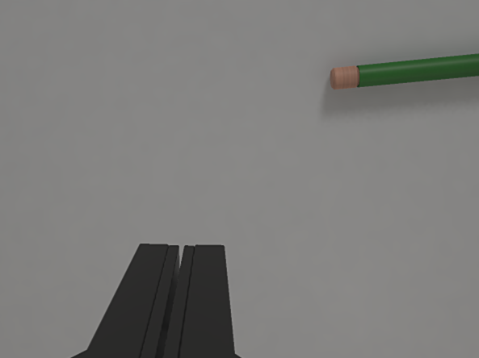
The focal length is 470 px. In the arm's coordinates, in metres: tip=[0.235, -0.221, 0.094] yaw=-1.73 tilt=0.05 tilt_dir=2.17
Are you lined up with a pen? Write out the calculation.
Pen: at (447, 68)
Where the gripper would land: (216, 133)
Error right in the image ≈ 0.096 m
Error up in the image ≈ 0.033 m
Image right, in the arm's axes = (cos(yaw), sin(yaw)) = (cos(-1.73), sin(-1.73)) = (-0.159, -0.987)
Image up, in the arm's axes = (-sin(yaw), cos(yaw)) = (0.987, -0.159)
Move = error right × image right + error up × image up = 0.096 × (-0.159, -0.987) + 0.033 × (0.987, -0.159) = (0.017, -0.100) m
New position = tip + move = (0.235, -0.221) + (0.017, -0.100) = (0.252, -0.321) m
Distance to move = √(0.017² + (-0.100)²) = 0.101 m
Lined up (within 0.02 m)? 0.101 ≥ 0.02, so no
